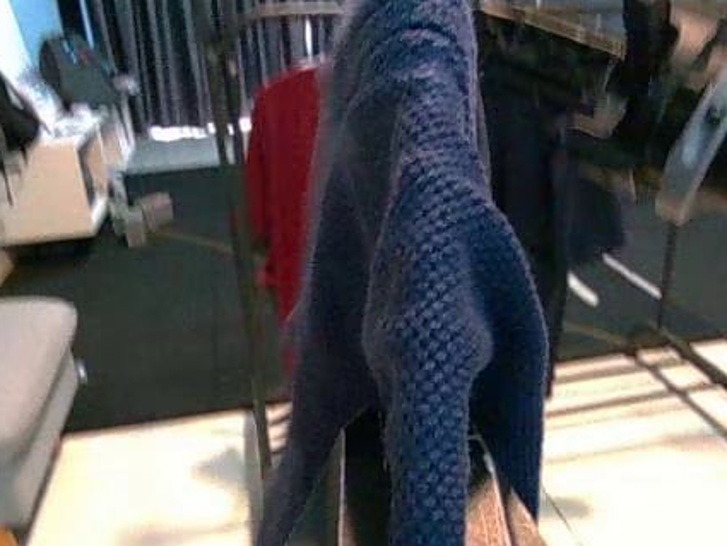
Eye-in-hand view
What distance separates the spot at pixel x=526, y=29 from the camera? 24.6 centimeters
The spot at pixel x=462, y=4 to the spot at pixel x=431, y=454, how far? 6.3 centimeters
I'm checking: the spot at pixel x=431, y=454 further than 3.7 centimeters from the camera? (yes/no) Yes
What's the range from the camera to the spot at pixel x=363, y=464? 7.6 centimeters
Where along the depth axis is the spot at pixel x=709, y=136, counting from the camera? 22.2 centimeters
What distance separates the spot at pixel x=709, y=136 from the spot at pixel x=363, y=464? 19.4 centimeters
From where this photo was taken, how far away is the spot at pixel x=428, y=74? 9.1 centimeters
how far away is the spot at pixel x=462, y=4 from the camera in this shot 9.8 centimeters
